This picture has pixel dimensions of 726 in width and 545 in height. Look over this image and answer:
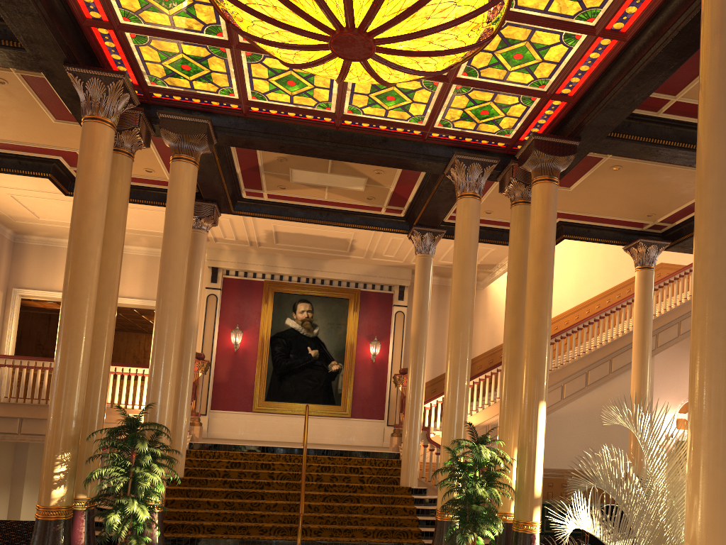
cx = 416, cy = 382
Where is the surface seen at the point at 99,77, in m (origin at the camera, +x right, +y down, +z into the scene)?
(-3.63, -3.50, 7.08)

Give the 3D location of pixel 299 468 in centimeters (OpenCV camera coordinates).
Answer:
(-211, 164, 1174)

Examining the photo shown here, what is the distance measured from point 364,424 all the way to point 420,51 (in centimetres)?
1130

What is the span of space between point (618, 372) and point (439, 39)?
382 inches

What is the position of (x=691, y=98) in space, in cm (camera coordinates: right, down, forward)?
(338, -347, 754)

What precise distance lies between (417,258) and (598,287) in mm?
8209

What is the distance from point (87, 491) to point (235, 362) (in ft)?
27.9

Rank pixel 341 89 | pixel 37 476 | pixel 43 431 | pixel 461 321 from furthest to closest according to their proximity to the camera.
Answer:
pixel 37 476 > pixel 43 431 > pixel 461 321 > pixel 341 89

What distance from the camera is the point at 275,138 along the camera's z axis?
8607 mm

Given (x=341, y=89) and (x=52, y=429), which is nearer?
(x=52, y=429)

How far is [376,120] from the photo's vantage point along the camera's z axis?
8427 mm

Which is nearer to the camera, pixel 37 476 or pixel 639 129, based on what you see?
pixel 639 129

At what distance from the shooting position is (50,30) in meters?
6.42

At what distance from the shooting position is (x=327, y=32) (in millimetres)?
5704

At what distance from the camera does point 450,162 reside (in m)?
8.89

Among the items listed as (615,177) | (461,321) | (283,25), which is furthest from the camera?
(615,177)

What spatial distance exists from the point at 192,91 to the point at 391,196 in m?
4.12

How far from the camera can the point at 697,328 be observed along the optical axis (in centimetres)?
320

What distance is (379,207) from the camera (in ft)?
38.8

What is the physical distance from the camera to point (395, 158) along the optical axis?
896 centimetres

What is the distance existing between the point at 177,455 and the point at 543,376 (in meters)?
6.65

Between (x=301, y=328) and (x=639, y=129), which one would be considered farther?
(x=301, y=328)

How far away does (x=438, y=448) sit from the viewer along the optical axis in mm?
11796
